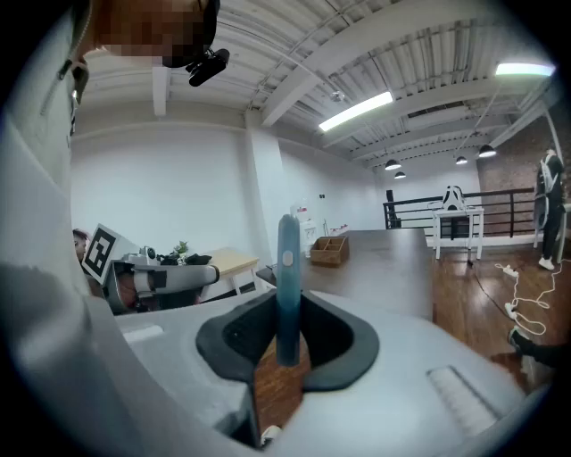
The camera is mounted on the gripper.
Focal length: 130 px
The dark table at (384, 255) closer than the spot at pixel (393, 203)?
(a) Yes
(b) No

a

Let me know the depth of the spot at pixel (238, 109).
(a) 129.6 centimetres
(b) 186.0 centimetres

b

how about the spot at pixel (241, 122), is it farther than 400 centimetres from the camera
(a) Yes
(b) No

b

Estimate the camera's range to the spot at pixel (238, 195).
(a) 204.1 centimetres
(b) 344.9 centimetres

a

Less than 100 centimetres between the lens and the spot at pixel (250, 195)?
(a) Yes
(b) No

b

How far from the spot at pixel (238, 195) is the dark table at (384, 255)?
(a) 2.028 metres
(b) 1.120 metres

a

